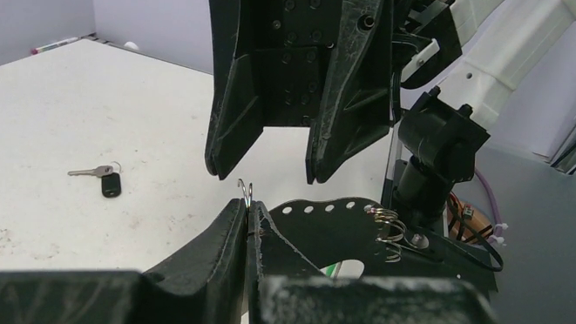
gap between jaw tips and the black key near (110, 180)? 0.362 metres.
